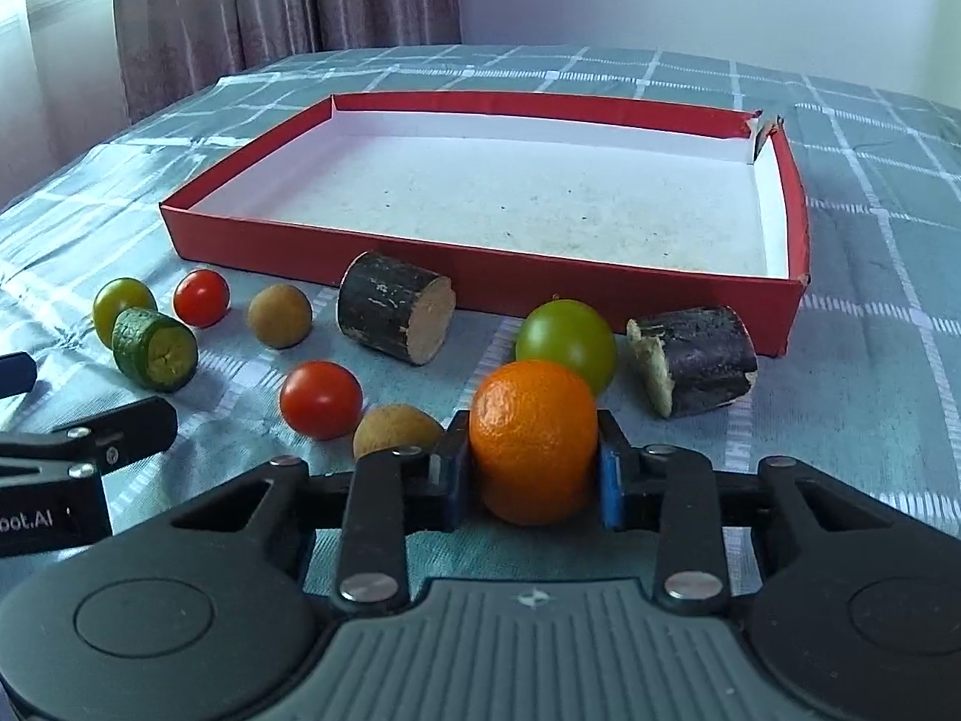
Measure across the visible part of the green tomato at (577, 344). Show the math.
Physical size ≈ 3.2 cm
Edges: (525, 320), (616, 363)
Size in pixels = √((616 − 525)² + (363 − 320)²) = 101 px
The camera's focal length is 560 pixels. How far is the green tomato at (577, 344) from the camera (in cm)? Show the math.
Distance from the camera = focal length × physical size ÷ size in pixels = 560 × 3.2 ÷ 101 = 17.7 cm
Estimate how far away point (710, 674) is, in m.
0.04
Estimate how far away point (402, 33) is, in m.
1.25
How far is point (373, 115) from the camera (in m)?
0.39
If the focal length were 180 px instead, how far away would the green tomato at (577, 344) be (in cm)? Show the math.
Distance from the camera = focal length × physical size ÷ size in pixels = 180 × 3.2 ÷ 101 = 5.7 cm
